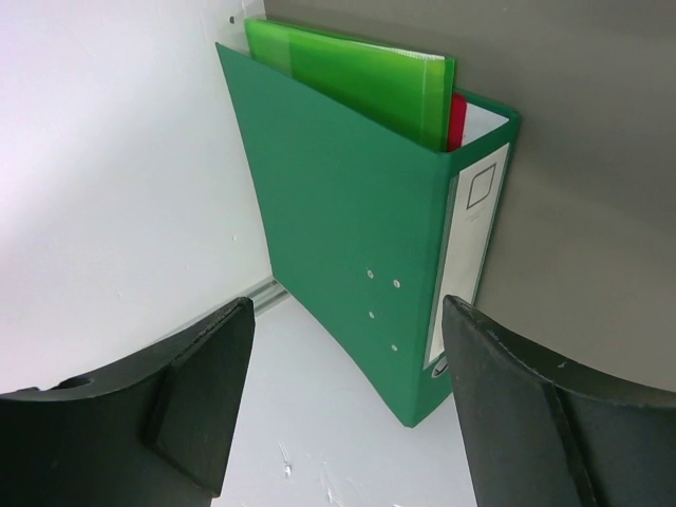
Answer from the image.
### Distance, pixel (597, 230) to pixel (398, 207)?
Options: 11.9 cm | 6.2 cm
11.9 cm

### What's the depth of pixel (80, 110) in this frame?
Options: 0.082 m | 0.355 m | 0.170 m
0.355 m

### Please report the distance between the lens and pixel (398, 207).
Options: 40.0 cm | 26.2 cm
26.2 cm

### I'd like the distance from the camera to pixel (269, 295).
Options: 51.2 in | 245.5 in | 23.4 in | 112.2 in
23.4 in

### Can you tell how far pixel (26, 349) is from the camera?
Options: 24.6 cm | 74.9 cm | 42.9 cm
42.9 cm

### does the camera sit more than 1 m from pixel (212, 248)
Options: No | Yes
No

